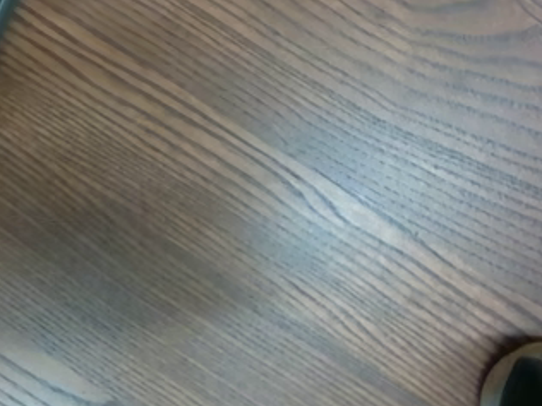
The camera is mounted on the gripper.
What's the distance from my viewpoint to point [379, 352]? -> ~31.1 cm
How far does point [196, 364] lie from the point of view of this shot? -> ~30.1 cm
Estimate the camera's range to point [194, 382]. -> ~30.1 cm
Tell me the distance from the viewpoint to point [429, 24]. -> ~30.1 cm
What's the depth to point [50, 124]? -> ~28.2 cm
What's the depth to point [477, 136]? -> ~30.8 cm
